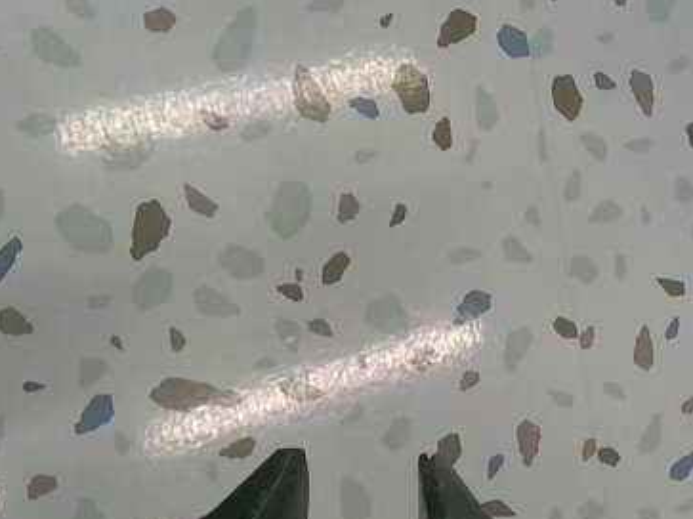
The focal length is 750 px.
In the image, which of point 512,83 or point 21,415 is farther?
point 512,83

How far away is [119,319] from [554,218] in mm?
178

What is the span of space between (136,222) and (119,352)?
1.74 inches

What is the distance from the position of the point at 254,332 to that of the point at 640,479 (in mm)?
200

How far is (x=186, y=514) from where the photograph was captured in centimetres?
26.5

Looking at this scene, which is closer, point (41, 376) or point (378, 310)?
point (41, 376)

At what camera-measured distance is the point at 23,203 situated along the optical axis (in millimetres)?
246

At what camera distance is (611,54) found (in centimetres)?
31.9

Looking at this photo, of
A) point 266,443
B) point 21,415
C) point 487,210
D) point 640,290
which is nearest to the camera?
point 21,415

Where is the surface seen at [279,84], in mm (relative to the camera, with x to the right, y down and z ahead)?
(-23, -61, 272)

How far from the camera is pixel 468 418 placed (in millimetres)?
303

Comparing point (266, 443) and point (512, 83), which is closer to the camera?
point (266, 443)

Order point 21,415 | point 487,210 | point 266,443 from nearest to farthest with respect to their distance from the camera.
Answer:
point 21,415
point 266,443
point 487,210

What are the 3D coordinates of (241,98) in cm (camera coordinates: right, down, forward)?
(-3.6, -5.5, 26.8)

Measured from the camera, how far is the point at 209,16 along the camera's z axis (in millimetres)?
263

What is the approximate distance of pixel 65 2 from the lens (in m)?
0.25

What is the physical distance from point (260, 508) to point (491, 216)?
0.22 meters

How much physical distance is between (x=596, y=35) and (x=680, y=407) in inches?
6.91

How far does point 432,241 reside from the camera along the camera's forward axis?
29.4 cm

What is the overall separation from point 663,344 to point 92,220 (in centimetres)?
25.1

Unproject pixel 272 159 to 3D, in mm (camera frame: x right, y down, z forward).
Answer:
(-26, -35, 272)

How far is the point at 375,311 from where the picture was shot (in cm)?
28.7

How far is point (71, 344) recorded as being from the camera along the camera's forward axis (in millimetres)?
251
